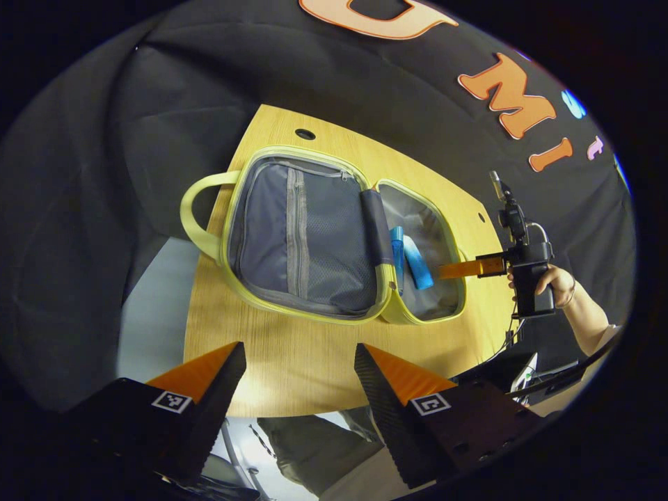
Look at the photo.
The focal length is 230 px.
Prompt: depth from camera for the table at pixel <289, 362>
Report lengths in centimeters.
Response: Measured from the camera, the table at pixel <289, 362> is 25.7cm away.

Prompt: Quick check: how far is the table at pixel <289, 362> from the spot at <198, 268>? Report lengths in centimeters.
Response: Going straight from the table at pixel <289, 362> to the spot at <198, 268> covers 18.7cm.

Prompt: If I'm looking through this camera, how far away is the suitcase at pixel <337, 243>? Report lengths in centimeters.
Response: The z-distance from the camera to the suitcase at pixel <337, 243> is 33.5cm.

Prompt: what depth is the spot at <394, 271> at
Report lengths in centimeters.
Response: In this image, the depth of the spot at <394, 271> is roughly 32.3cm.

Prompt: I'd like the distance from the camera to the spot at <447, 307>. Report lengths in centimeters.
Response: The distance between the lens and the spot at <447, 307> is 41.6cm.

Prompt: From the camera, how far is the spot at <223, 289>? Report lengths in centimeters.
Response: The spot at <223, 289> appears at a camera distance of 25.7cm.

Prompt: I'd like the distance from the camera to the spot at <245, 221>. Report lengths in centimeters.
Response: The spot at <245, 221> sits 27.4cm from the camera.

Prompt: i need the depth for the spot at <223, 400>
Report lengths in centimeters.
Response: Relative to the camera, the spot at <223, 400> sits at a depth of 7.7cm.

